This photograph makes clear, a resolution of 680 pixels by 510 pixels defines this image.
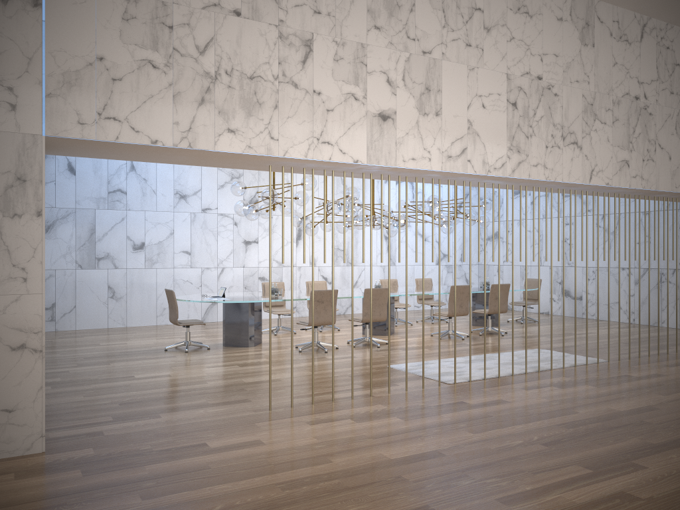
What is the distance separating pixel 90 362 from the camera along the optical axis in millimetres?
8463

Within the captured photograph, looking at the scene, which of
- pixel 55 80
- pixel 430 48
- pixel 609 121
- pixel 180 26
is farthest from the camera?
pixel 609 121

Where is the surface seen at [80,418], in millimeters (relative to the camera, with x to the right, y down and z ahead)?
(-2479, 1555, 5615)

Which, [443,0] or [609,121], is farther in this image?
[609,121]

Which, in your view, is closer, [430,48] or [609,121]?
[430,48]

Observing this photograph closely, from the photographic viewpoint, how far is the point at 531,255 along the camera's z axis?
51.8ft

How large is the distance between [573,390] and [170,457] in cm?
457

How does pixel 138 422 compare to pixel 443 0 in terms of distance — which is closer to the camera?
pixel 138 422

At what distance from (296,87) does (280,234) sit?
8.77m

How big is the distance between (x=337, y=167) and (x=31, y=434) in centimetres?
379

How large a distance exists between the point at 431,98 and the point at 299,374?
380 cm

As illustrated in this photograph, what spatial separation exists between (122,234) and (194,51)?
8.15 meters

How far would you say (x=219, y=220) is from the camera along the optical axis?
44.6 feet

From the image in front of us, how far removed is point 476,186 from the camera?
8.12 m

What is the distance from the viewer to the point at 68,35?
4.72 metres

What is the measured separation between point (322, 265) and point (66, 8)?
10599 millimetres

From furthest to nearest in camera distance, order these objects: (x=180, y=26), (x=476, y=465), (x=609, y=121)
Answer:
(x=609, y=121)
(x=180, y=26)
(x=476, y=465)

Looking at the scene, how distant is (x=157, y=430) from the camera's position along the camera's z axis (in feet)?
17.1

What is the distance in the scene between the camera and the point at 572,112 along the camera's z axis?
7.71 metres

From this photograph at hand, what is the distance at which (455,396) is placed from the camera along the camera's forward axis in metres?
6.48

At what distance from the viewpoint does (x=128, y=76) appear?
496 cm

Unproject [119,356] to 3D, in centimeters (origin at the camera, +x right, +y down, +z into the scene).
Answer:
(-336, 155, 895)

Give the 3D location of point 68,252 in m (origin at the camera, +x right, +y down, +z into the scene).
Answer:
(-5.54, -0.05, 12.02)
